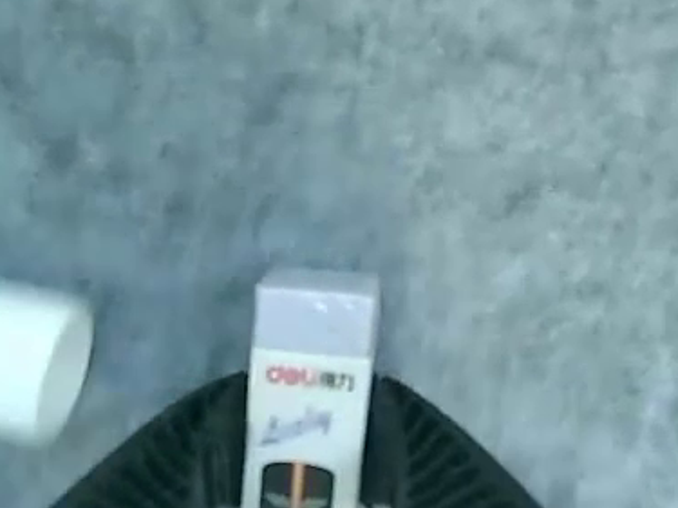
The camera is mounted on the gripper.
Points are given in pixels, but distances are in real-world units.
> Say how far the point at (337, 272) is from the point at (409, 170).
0.7in
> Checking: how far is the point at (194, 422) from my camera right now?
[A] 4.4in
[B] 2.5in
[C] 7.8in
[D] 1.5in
[A] 4.4in
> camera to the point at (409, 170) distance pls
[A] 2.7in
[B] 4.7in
[B] 4.7in
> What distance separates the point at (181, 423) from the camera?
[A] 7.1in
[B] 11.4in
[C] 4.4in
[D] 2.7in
[C] 4.4in
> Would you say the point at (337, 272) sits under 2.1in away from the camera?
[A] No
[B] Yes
[A] No
